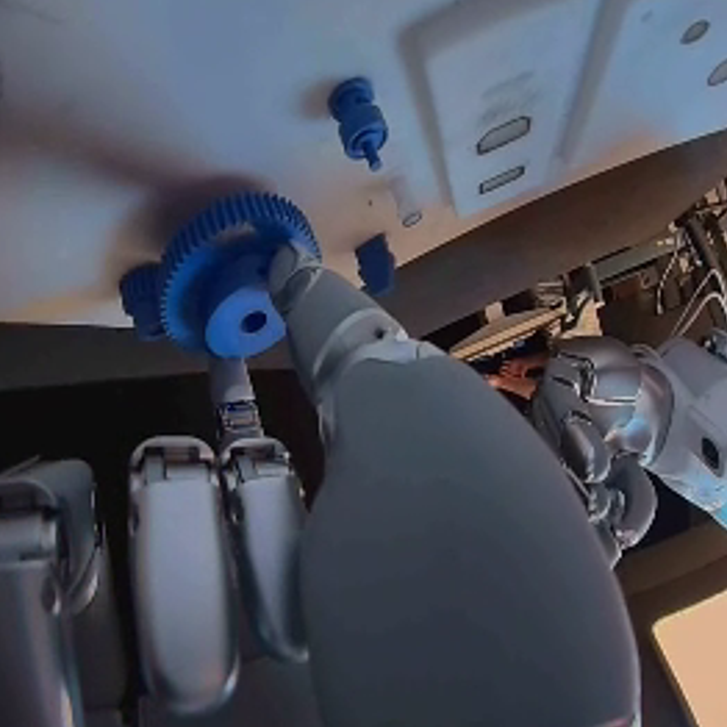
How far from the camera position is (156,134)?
3.31 inches

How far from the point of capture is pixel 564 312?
142.5 cm

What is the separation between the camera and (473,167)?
0.156 meters

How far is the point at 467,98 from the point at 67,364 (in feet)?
0.756

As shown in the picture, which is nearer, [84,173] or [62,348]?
[84,173]

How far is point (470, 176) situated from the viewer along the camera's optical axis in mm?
162

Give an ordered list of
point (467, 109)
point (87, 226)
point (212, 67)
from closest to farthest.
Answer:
point (212, 67), point (87, 226), point (467, 109)

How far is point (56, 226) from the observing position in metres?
0.088

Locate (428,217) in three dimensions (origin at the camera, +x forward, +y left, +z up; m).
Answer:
(0.209, -0.037, 0.067)

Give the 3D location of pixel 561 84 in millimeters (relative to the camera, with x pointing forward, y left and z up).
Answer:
(116, -73, 83)

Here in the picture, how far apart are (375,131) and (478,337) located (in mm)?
1541

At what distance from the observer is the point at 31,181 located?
7.0 cm

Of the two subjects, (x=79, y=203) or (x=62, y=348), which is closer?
(x=79, y=203)

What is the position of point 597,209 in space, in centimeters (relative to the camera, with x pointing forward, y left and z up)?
(29.9, -21.3, 11.7)

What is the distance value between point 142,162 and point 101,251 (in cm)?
3.9

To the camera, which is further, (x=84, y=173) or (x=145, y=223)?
(x=145, y=223)

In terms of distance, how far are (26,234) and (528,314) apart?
160.9cm

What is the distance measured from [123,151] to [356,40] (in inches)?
2.56

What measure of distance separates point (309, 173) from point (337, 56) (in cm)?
4.6

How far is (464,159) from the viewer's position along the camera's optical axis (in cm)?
14.8

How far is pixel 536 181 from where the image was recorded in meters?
0.189

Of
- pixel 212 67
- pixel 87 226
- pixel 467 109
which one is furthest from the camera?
pixel 467 109

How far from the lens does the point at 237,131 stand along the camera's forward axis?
98 millimetres
